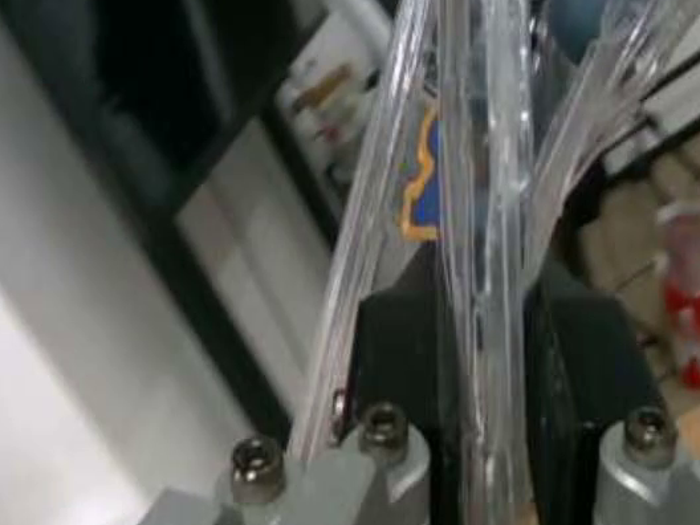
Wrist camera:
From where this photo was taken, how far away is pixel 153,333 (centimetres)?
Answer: About 86.7 cm from the camera.
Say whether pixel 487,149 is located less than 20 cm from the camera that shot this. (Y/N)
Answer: Y
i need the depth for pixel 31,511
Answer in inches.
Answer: Around 29.8 in.
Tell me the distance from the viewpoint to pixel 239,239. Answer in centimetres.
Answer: Depth: 105.2 cm.
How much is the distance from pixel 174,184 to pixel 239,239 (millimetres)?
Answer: Approximately 261 mm.
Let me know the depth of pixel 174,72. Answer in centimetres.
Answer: About 83.3 cm.
